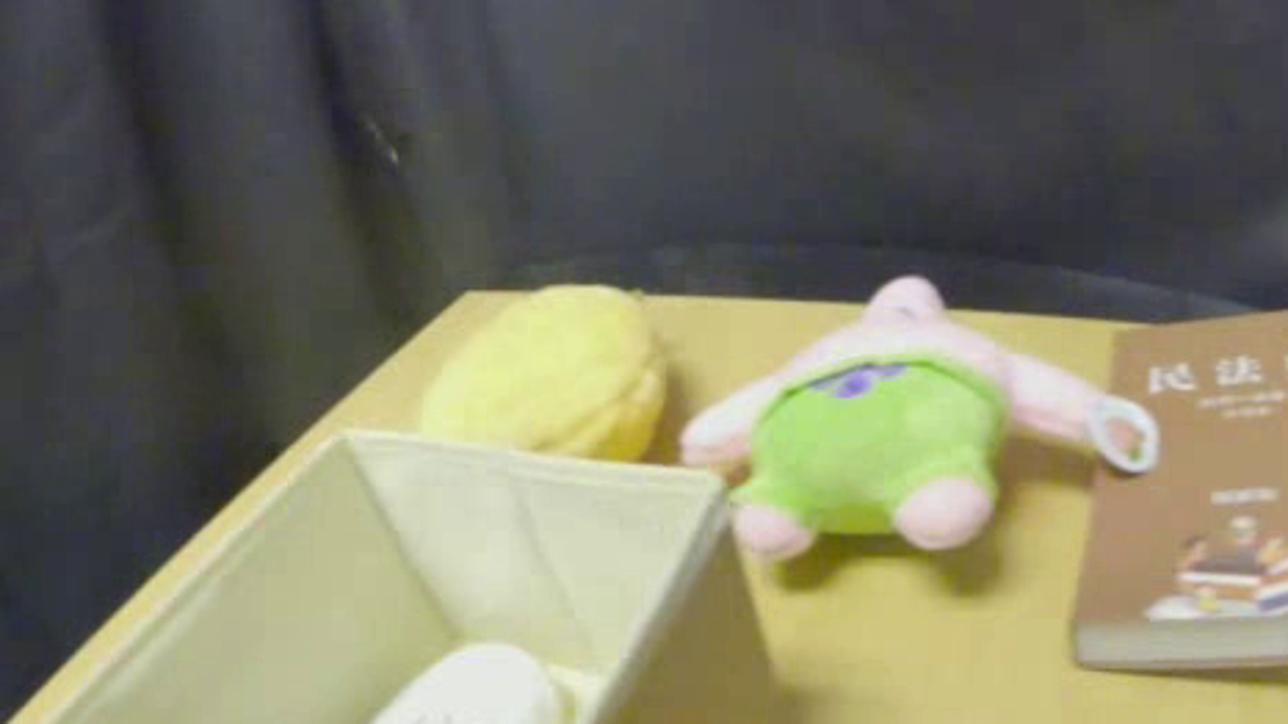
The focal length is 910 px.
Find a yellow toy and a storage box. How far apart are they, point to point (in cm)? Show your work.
Yellow toy: pixel (545, 388), depth ≈ 53.2 cm
Storage box: pixel (410, 548), depth ≈ 40.2 cm
Offset in the image plane ≈ 10.4 cm
Depth offset = 53.2 - 40.2 = 13.0 cm
Straight-line distance = √(offset in the image plane² + depth offset²) = √(10.4² + 13.0²) = 16.6 cm
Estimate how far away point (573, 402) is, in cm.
52.5
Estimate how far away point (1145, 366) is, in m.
0.506
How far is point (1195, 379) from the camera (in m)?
0.473
